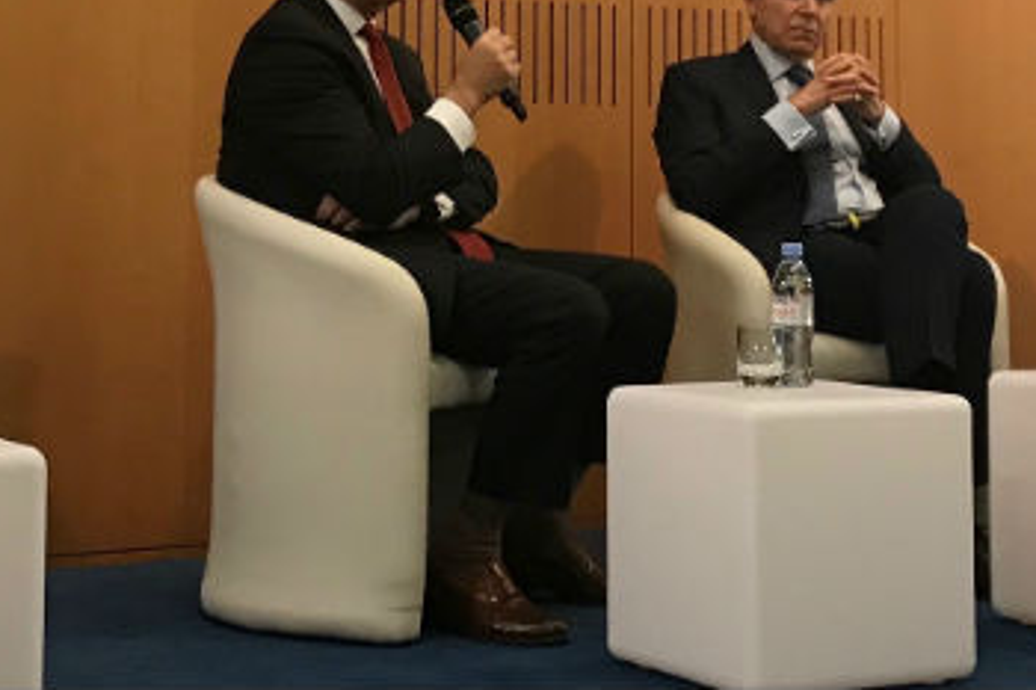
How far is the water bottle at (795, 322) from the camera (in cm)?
312.3
